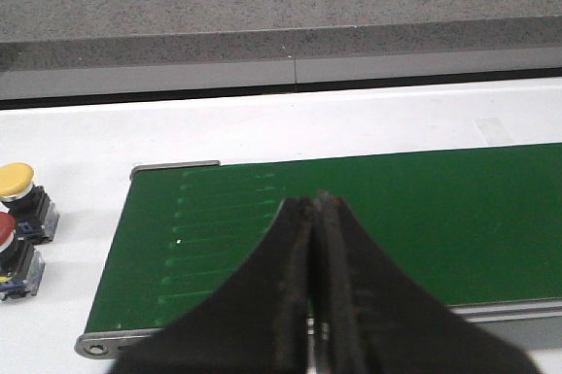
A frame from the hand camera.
| sideways move to the yellow button at <16, 175> | 9.9 in to the left |
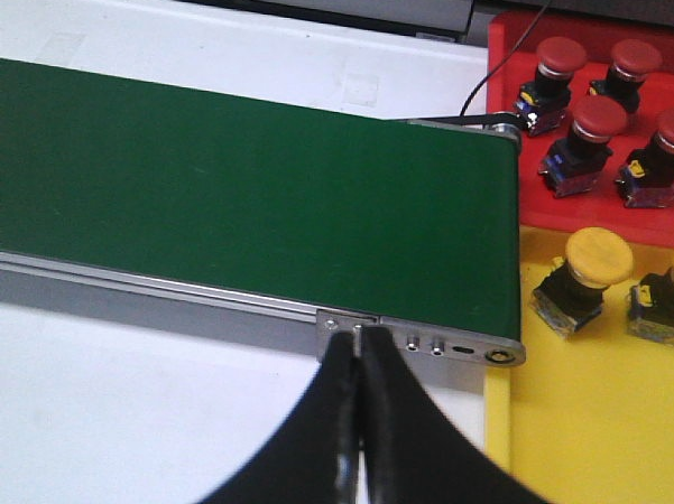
| sideways move to the yellow tray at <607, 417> | 5.9 in to the right |
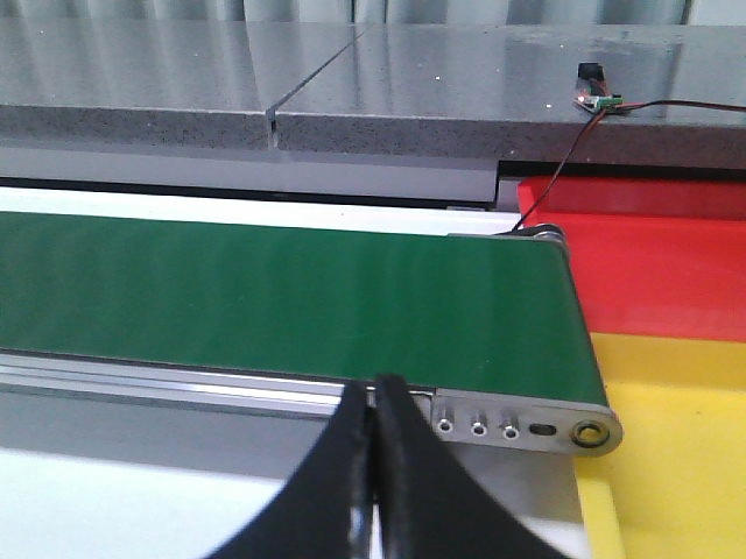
| sideways move to the yellow tray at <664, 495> | 5.6 in to the right |
